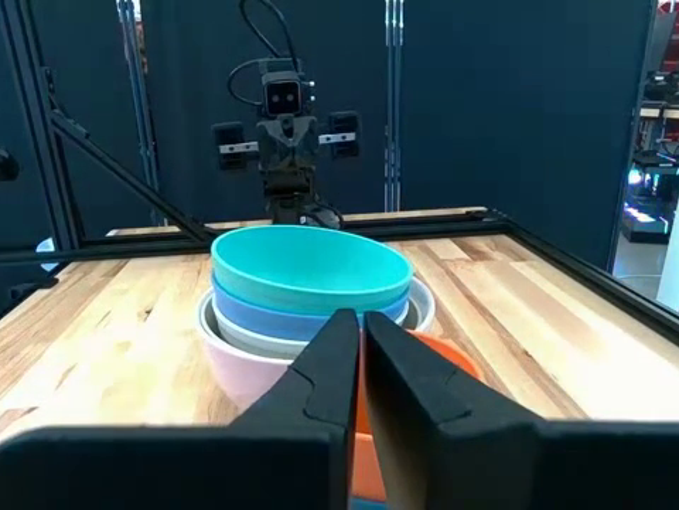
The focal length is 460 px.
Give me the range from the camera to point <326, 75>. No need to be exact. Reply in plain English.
About 155 centimeters from the camera.
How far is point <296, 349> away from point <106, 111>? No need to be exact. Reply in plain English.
~161 centimeters
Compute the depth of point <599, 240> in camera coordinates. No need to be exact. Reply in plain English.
The depth is 173 centimeters.
